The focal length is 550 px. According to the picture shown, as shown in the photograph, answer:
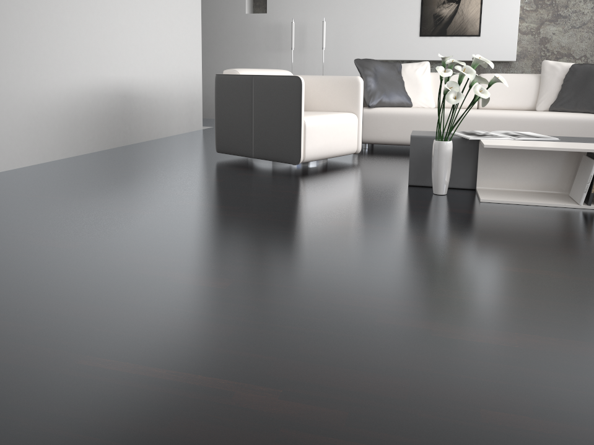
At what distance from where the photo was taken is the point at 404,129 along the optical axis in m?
4.73

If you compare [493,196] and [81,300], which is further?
[493,196]

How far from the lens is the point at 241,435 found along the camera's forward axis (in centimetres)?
108

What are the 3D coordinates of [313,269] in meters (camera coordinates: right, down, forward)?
(0.06, 0.16, 1.93)

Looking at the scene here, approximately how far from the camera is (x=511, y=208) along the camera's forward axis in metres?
2.83

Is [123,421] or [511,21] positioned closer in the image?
[123,421]

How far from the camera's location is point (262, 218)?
257 cm

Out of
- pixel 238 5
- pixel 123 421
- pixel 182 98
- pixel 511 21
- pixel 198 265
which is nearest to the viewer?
pixel 123 421

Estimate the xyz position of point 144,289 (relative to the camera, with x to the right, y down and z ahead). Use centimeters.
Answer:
(-47, 21, 174)

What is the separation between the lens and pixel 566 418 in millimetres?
1141

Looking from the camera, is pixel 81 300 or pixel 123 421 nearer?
pixel 123 421

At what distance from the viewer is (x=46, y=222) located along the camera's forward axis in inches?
96.9

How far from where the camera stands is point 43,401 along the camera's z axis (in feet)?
3.86

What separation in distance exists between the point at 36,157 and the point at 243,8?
436 centimetres

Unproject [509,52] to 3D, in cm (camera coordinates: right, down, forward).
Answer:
(263, -209, 653)

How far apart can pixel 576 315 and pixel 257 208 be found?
1.56 meters

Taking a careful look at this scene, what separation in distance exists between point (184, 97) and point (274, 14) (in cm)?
218

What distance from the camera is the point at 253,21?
24.0 feet

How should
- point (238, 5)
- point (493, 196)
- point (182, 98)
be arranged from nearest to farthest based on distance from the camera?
point (493, 196)
point (182, 98)
point (238, 5)

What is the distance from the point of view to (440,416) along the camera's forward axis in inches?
44.9

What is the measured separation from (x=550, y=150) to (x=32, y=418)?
2873 mm

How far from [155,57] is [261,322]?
4.35 metres

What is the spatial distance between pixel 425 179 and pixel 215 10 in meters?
5.28
